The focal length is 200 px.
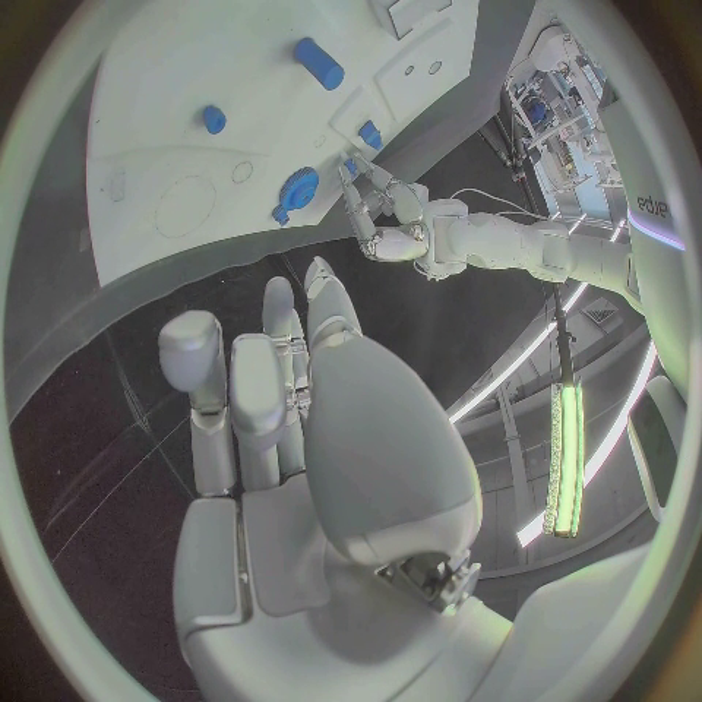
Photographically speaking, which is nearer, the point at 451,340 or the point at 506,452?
the point at 451,340

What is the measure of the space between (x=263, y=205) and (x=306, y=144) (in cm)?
8.7

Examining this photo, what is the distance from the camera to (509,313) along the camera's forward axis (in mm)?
1043

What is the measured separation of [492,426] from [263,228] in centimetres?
306.3

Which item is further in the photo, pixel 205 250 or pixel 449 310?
pixel 449 310

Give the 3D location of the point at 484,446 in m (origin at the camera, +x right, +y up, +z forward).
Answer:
(1.879, -1.032, 2.146)

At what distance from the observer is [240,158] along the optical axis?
136 mm

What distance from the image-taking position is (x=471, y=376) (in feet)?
3.897

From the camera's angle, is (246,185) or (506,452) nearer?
(246,185)

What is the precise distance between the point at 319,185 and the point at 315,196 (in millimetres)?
26

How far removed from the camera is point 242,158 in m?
0.137

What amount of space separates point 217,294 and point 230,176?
61.3cm

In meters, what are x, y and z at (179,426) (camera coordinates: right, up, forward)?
(-0.561, -0.205, 0.512)

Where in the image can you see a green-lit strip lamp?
(562,454)

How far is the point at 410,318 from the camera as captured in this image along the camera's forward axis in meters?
1.136

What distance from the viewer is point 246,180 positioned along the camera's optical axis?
0.165 m

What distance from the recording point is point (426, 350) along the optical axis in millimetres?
1186

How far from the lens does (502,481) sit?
1.984 meters
